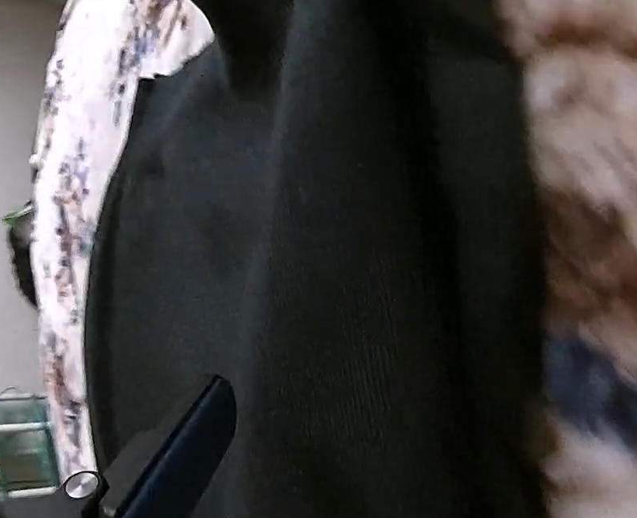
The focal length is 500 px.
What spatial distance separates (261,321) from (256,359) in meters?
0.01

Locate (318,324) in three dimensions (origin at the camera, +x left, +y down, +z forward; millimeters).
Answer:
(0, 18, 138)

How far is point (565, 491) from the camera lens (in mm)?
121

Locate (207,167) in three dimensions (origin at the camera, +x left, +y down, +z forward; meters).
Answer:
(0.058, -0.046, 0.250)

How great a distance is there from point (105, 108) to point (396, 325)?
0.50m

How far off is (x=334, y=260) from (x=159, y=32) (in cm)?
34.0

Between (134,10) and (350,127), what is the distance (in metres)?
0.44

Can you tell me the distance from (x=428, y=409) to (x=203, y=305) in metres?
0.15

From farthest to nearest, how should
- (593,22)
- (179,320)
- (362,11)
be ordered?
(179,320) → (362,11) → (593,22)

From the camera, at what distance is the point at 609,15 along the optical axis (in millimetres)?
104

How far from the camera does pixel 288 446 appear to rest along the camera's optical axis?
139mm

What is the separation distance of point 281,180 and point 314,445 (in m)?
0.08

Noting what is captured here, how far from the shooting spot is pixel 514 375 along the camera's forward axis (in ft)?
0.43

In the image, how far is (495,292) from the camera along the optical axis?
0.431ft

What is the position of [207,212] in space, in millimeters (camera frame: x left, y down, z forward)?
(58, -23, 249)

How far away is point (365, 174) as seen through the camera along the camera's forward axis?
139mm

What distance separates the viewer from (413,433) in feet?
0.42

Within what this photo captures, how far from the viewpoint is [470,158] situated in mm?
136

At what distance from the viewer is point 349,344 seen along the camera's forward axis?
13.5 cm

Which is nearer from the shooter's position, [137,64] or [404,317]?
[404,317]

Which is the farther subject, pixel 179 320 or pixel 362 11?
pixel 179 320

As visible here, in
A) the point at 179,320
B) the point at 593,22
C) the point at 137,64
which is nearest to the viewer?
the point at 593,22
